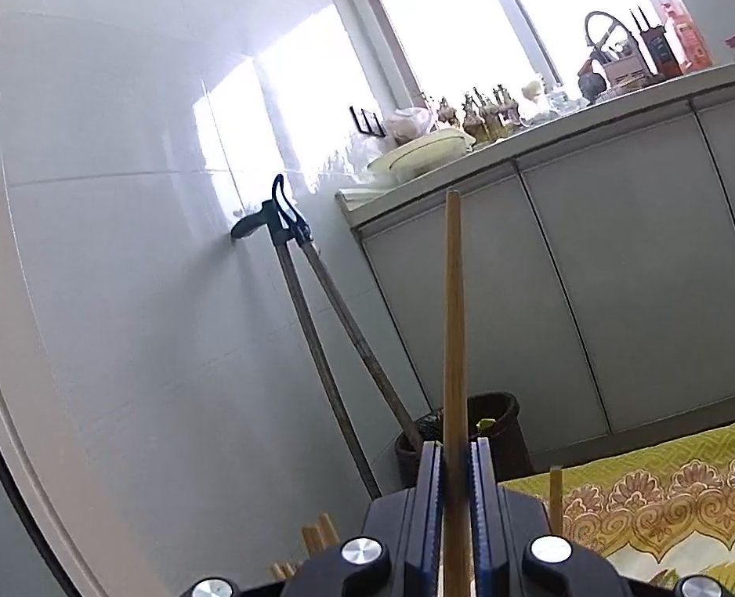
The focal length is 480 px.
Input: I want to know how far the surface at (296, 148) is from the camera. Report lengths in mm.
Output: roughly 1038 millimeters
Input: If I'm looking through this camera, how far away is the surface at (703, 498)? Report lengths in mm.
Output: roughly 319 millimeters
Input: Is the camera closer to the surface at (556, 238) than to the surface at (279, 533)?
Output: no
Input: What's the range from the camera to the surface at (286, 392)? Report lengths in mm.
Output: roughly 755 millimeters
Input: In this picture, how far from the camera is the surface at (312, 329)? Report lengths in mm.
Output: roughly 709 millimeters
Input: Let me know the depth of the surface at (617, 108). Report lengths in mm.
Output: roughly 808 millimeters
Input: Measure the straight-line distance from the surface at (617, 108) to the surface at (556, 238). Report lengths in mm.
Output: roughly 301 millimeters
